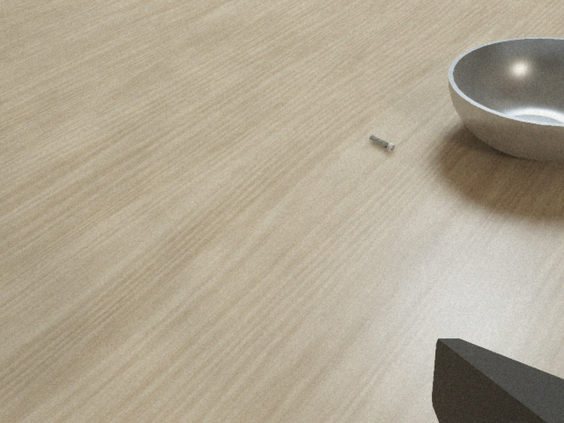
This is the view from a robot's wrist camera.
Judging by eye, the bowl at (539, 95) is 0.410 meters from the camera.
The actual distance between the bolt at (382, 143) and the bowl at (539, 95) is close to 0.124 meters.
The camera's distance to point (357, 37) is greater than its distance to the bolt at (382, 143) by 0.155 meters.
Between point (345, 171) and point (11, 123), the one closer to the camera is point (345, 171).
The distance from point (11, 123) to point (501, 19) is 0.475 meters.
The camera's distance to point (314, 87) comes out to 0.472 meters.
The estimated depth of point (4, 241) from the camera is 0.345 meters.
